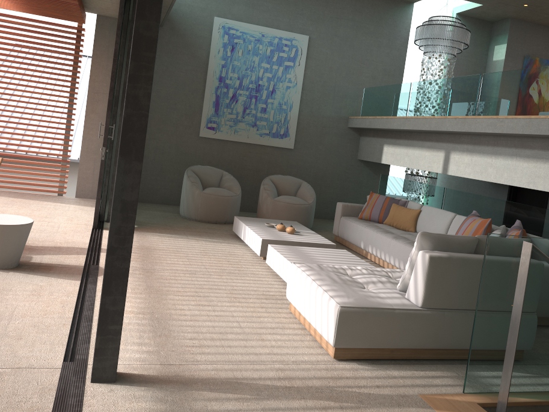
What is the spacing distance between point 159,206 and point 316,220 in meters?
2.83

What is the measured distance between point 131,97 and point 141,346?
156cm

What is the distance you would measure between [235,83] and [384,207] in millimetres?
3532

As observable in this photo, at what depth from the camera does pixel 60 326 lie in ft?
11.5

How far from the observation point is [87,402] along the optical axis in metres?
2.61

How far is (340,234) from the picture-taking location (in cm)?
758

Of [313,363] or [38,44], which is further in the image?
[38,44]

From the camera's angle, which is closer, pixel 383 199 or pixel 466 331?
pixel 466 331

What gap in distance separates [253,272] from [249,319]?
1.41 m

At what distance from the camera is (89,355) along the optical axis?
122 inches

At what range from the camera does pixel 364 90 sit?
385 inches

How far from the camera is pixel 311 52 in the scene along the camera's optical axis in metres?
9.44

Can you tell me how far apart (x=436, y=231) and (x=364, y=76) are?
425 centimetres

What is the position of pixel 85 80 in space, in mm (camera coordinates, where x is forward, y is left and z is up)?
(14884, 5330, 3549)

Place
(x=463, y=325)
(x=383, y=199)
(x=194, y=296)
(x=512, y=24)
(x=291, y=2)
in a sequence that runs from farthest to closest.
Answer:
(x=512, y=24) > (x=291, y=2) > (x=383, y=199) > (x=194, y=296) > (x=463, y=325)

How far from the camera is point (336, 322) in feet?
11.2

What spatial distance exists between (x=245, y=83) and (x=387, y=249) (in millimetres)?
4323

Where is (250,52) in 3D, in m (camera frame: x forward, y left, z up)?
(9.10, 0.42, 2.68)

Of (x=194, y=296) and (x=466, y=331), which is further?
(x=194, y=296)

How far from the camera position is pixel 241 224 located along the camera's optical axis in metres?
6.87

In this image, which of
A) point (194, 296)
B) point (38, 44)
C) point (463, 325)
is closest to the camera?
point (463, 325)

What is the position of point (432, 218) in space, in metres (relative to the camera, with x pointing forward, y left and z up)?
(6.75, -2.01, -0.16)

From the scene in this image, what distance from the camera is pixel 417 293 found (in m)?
3.61
